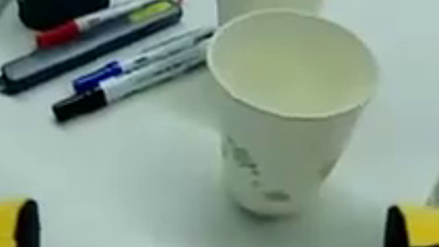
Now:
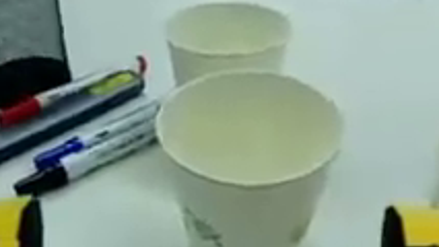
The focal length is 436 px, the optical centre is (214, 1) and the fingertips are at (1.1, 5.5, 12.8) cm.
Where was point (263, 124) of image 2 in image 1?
[304, 62]
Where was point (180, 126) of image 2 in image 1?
[229, 58]
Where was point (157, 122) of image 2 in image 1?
[202, 52]
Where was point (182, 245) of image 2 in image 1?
[216, 172]
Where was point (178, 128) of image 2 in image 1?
[227, 59]
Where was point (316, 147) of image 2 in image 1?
[353, 88]
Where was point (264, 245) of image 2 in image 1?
[295, 177]
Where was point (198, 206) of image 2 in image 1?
[239, 134]
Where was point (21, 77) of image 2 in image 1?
[60, 0]
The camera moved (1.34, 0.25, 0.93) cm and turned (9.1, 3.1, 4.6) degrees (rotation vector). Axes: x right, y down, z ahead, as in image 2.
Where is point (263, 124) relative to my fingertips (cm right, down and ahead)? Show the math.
Same point in image 1: (304, 62)
Lens distortion: small
Corrected for the turn = (304, 62) rotated by (-9.1, -3.1, -4.6) degrees = (290, 127)
Parallax in x = 290 − 263 = 27 px
Pixels from centre = 290 − 214 = 76 px
Depth = (focal length × move right − pixels from centre × move ahead) ÷ parallax = (436 × 1.34 − 76 × 0.93) ÷ 27 = (584.24 − 70.68) ÷ 27 = 513.56 ÷ 27 = 19.0 cm
Right of the camera ≈ 2.2 cm
Down from the camera ≈ 5.6 cm
Offset = (right, down, depth) − fingertips = (2.2, 5.6, 19.0) − (1.1, 5.5, 12.8) = (1.1, 0.1, 6.2) cm
If I closed now, would that point be between the fingertips? no
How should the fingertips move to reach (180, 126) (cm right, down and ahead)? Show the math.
Same point in image 1: (229, 58)
Lens distortion: small
Corrected for the turn = (229, 58) rotated by (-9.1, -3.1, -4.6) degrees = (213, 130)
Parallax in x = 213 − 180 = 33 px
Pixels from centre = 213 − 214 = -1 px
Depth = (focal length × move right − pixels from centre × move ahead) ÷ parallax = (436 × 1.34 − (-1) × 0.93) ÷ 33 = (584.24 − (-0.93)) ÷ 33 = 585.17 ÷ 33 = 17.7 cm
Right of the camera ≈ -1.4 cm
Down from the camera ≈ 5.3 cm
Offset = (right, down, depth) − fingertips = (-1.4, 5.3, 17.7) − (1.1, 5.5, 12.8) = (-2.5, -0.2, 4.9) cm
If I closed now, would that point be between the fingertips? no
